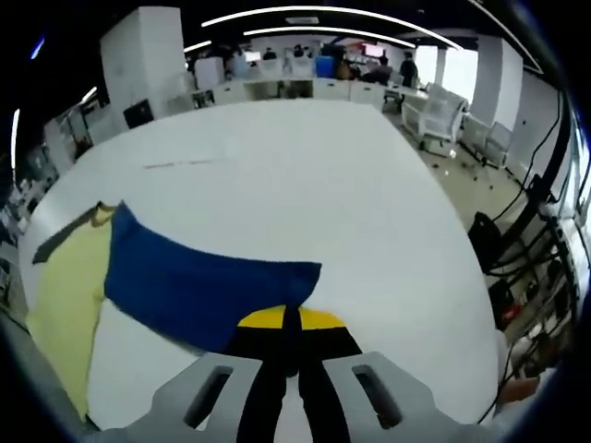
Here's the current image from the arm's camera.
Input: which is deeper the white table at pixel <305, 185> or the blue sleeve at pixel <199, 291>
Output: the white table
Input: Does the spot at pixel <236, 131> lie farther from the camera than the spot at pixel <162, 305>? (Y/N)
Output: Y
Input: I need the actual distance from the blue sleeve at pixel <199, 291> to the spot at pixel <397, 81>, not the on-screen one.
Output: 351.4 cm
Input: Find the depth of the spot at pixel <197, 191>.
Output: 32.5 cm
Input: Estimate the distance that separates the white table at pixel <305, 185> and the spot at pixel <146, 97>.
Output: 294.4 cm
